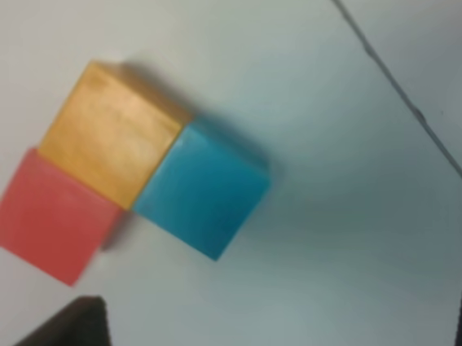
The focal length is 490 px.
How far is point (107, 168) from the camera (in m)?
0.188
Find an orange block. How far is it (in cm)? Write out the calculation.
Position in the image: (115, 129)
Edge pixels: (66, 100), (160, 162)
Size in the image = √((160 − 66)² + (162 − 100)²) = 113 px
Actual size ≈ 4.0 cm
Depth = focal length × actual size ÷ size in the image = 490 × 4.0 ÷ 113 = 17.3 cm
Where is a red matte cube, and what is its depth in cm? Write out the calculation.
Position in the image: (57, 221)
Edge pixels: (6, 189), (95, 250)
Size in the image = √((95 − 6)² + (250 − 189)²) = 108 px
Actual size ≈ 4.0 cm
Depth = focal length × actual size ÷ size in the image = 490 × 4.0 ÷ 108 = 18.1 cm
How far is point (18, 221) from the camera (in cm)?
19.3
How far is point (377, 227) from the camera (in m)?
0.242
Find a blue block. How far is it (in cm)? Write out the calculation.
Position in the image: (207, 186)
Edge pixels: (162, 162), (246, 218)
Size in the image = √((246 − 162)² + (218 − 162)²) = 101 px
Actual size ≈ 3.9 cm
Depth = focal length × actual size ÷ size in the image = 490 × 3.9 ÷ 101 = 18.9 cm
